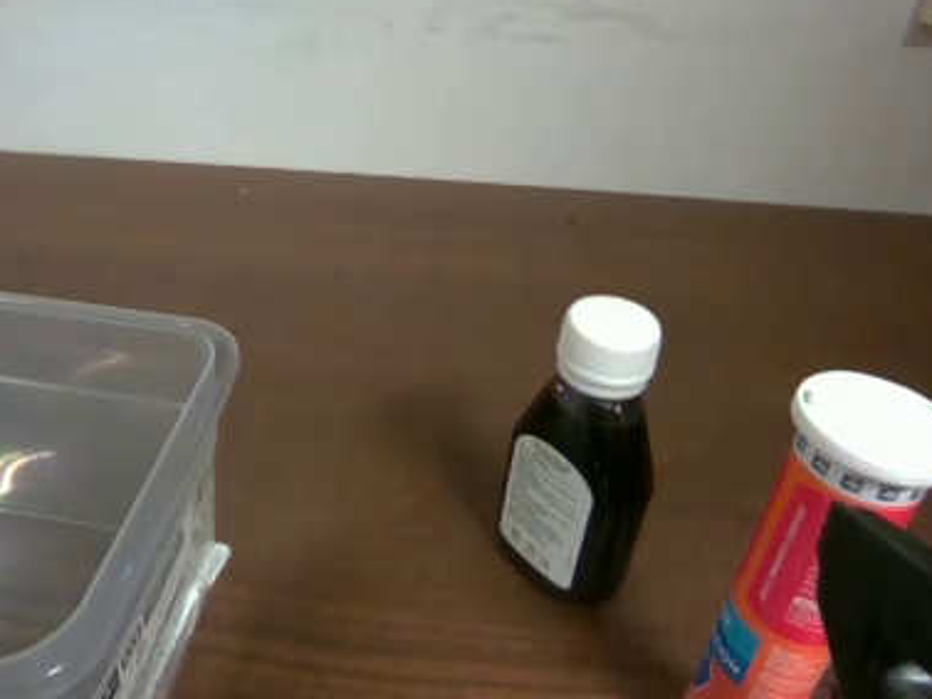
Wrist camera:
(1) Give the depth of the dark bottle relative to the camera.
Solution: It's 10.2 inches away.
(2) Where does the dark bottle sit, left or right, with respect to the gripper?
Solution: Right, that's it.
